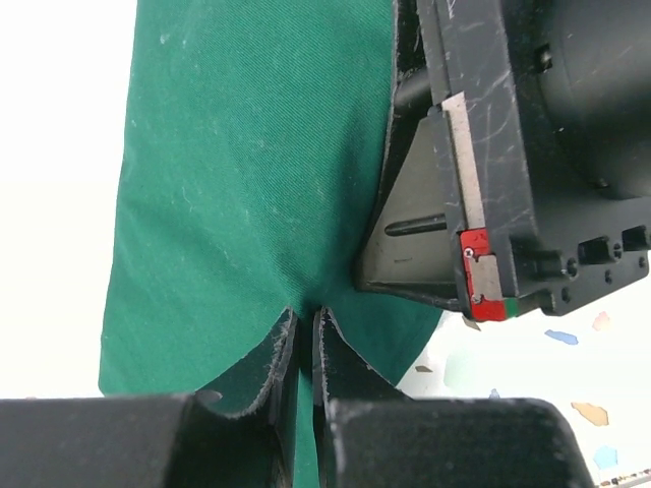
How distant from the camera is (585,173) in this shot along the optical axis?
0.077 m

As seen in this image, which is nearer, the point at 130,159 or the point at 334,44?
the point at 334,44

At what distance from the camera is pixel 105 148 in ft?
1.066

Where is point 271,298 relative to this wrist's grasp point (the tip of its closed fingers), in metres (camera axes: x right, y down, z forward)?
(-0.016, -0.004, 0.008)

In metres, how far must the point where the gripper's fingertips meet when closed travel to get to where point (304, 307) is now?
0.006

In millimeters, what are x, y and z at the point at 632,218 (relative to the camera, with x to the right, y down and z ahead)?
(69, -7, 90)

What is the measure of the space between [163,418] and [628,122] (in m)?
0.080

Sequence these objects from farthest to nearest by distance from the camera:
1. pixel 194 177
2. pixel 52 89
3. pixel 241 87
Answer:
pixel 52 89 → pixel 194 177 → pixel 241 87

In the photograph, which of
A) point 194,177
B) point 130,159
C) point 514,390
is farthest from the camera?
point 514,390

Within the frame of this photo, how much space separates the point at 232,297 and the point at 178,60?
0.332 feet

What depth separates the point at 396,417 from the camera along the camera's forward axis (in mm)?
32

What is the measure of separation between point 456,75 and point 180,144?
12.8cm

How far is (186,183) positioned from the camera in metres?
0.171

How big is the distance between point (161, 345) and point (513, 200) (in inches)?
7.90

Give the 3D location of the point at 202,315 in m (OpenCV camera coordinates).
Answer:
(-0.062, 0.033, 0.188)

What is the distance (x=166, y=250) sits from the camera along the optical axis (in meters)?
0.194

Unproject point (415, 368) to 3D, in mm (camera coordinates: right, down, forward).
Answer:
(52, 75, 245)

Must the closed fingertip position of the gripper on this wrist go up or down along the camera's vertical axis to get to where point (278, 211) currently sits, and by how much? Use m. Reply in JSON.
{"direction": "up", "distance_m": 0.037}

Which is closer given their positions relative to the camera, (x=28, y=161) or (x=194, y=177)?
(x=194, y=177)

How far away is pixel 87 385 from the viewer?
389mm

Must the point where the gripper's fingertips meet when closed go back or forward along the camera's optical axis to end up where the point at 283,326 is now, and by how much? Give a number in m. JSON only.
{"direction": "back", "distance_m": 0.028}

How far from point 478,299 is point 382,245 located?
0.210 ft

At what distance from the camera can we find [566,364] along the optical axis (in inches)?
8.26

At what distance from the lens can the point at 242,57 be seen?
0.471 ft

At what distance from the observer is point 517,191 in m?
0.071

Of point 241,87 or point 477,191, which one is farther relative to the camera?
point 241,87

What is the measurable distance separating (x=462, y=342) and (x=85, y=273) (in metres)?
0.331
